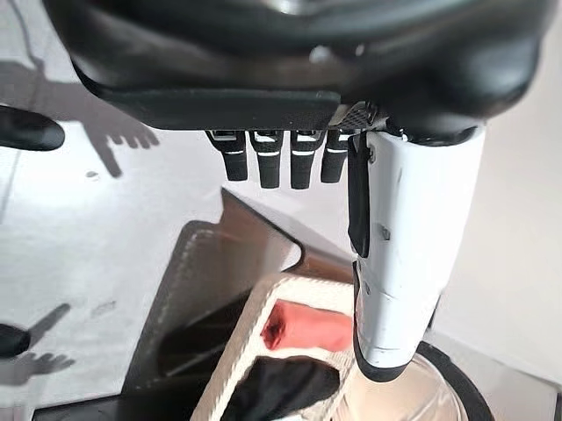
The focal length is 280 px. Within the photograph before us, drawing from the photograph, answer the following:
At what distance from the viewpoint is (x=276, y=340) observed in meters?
0.402

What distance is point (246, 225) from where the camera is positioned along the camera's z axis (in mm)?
742

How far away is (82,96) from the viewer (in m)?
0.465

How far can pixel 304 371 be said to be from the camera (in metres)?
0.463

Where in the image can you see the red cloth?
(307, 327)

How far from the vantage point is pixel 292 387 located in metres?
0.445

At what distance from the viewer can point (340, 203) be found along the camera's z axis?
3.443ft

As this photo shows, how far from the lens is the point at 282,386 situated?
17.06 inches

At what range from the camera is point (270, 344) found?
405 mm
